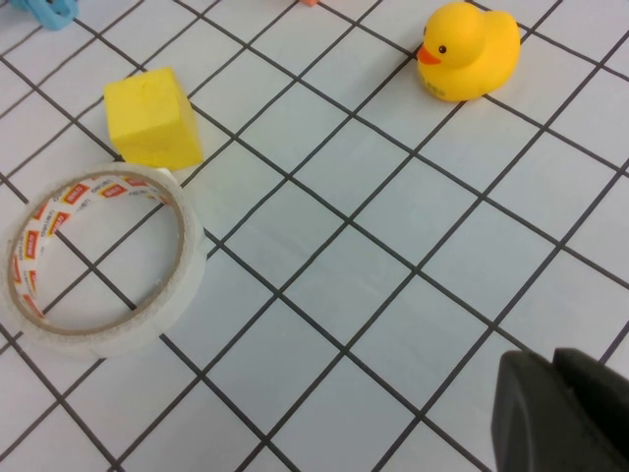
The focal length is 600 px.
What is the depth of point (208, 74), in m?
0.33
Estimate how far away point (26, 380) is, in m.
0.26
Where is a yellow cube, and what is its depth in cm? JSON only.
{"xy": [150, 118], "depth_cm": 27.3}
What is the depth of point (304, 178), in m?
0.29
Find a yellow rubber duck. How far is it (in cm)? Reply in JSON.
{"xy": [471, 49], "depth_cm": 27.0}
